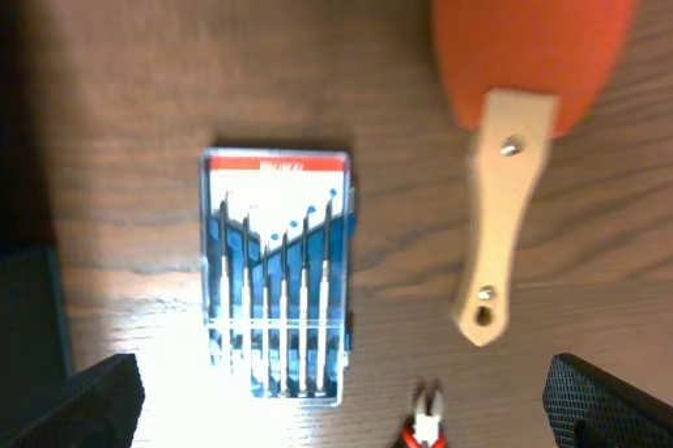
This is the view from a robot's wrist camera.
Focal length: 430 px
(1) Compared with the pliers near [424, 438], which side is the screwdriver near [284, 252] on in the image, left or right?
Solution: left
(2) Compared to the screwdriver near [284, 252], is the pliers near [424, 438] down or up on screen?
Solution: down
